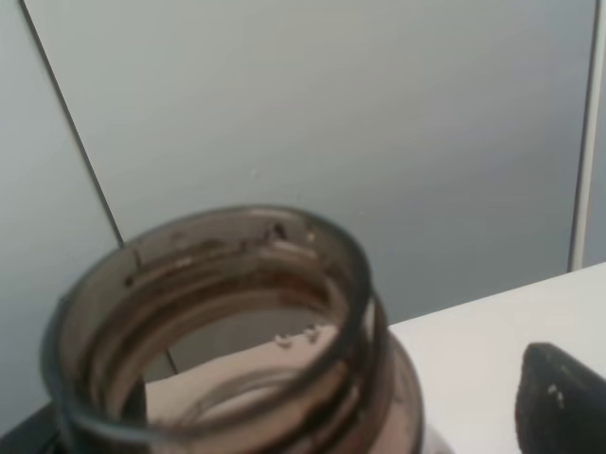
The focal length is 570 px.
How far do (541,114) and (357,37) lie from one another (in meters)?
0.171

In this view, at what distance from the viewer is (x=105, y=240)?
1.438 ft

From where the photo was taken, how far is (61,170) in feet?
1.332

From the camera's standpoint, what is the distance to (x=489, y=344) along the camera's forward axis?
0.315 metres

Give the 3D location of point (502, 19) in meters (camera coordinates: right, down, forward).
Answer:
(0.144, -0.148, 0.418)

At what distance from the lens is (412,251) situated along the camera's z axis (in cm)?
50.1

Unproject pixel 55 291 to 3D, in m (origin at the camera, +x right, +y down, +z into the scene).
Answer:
(-0.191, 0.052, 0.450)

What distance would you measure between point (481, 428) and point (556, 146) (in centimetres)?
29.4

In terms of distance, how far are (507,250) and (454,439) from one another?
28.9 centimetres

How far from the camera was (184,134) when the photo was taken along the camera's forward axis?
41.0cm

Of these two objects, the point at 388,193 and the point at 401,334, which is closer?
the point at 401,334

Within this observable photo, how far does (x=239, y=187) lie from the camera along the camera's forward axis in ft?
1.440

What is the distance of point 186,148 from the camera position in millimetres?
415

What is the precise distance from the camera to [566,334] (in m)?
0.313

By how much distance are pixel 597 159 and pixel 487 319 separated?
0.813 feet

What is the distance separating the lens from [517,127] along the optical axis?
46.6cm

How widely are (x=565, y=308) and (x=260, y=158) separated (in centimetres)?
22.9

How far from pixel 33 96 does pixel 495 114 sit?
1.102 feet

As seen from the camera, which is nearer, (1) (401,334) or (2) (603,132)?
(1) (401,334)

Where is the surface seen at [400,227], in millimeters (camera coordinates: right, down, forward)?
(83, 2, 487)
